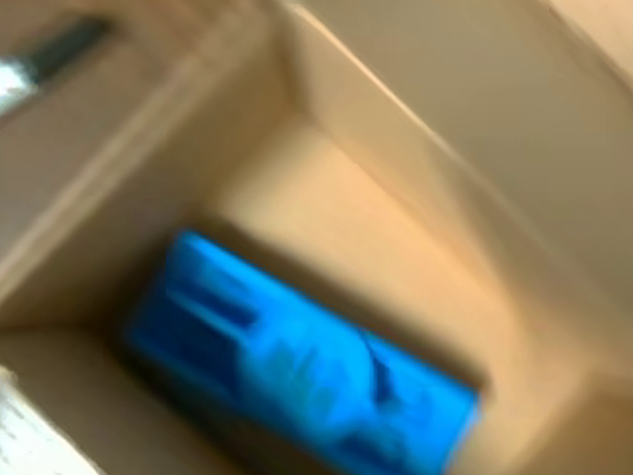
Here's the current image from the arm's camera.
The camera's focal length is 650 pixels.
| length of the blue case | 146 millimetres. |
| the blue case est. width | 54 millimetres. |
